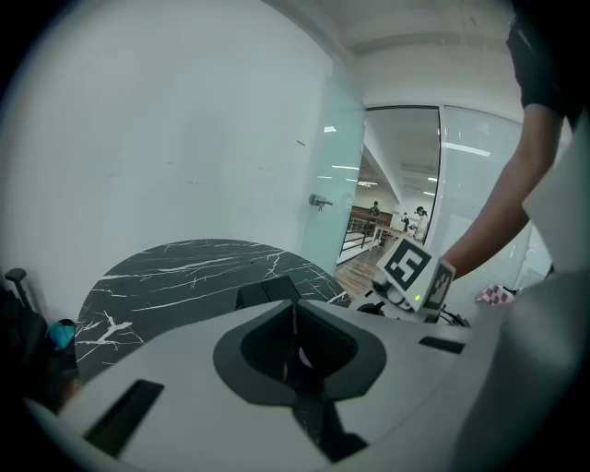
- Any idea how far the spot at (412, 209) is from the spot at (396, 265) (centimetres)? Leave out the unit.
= 555.9
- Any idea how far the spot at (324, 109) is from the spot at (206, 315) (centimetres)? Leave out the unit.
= 152.8
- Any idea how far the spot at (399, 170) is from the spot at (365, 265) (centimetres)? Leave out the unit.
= 331.8
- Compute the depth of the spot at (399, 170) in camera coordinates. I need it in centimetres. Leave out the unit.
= 359.1
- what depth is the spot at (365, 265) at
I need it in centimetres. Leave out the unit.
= 299.0
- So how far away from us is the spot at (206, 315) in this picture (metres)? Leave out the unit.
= 0.256
